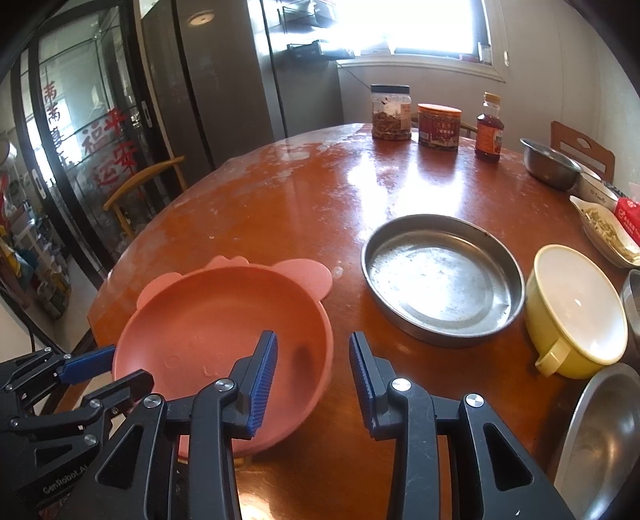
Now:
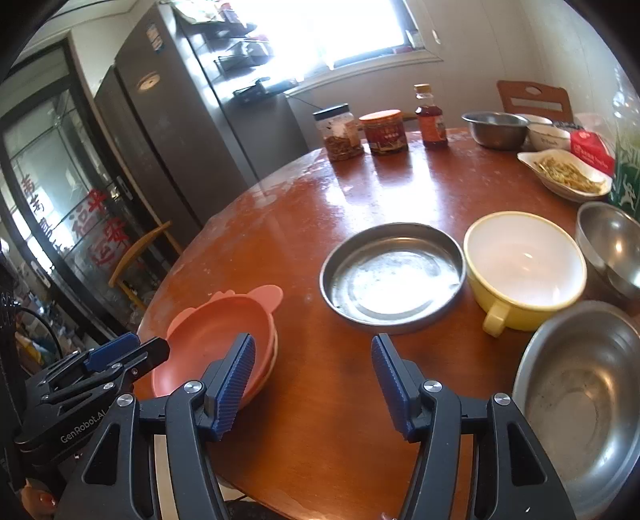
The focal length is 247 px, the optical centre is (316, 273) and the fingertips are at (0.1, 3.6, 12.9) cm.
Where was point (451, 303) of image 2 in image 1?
[506, 327]
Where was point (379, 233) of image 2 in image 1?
[431, 222]
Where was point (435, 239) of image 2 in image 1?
[490, 249]
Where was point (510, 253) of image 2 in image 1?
[559, 292]
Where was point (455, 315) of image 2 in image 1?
[502, 341]
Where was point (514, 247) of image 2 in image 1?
[566, 287]
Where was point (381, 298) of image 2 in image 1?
[425, 297]
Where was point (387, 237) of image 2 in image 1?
[438, 230]
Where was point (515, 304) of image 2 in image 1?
[577, 348]
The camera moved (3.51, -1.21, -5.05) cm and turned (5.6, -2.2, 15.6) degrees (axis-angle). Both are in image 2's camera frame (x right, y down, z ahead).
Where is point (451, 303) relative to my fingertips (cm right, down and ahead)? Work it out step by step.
Match in image 1: (506, 327)
Lens distortion: too large to triangulate
Estimated depth ≈ 18.0 cm
Right of the camera ≈ 11.1 cm
Down from the camera ≈ 2.5 cm
From the fingertips = (right, down, depth) - fingertips = (11.1, 2.5, 18.0) - (0.1, 3.6, 12.9) = (11.0, -1.1, 5.1) cm
Would the fingertips close on that exact spot? no
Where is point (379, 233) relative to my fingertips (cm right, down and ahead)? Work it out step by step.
Match in image 1: (431, 222)
Lens distortion: too large to triangulate
Estimated depth ≈ 27.0 cm
Right of the camera ≈ 7.1 cm
Down from the camera ≈ -4.6 cm
From the fingertips = (right, down, depth) - fingertips = (7.1, -4.6, 27.0) - (0.1, 3.6, 12.9) = (7.0, -8.2, 14.1) cm
Would the fingertips close on that exact spot? no
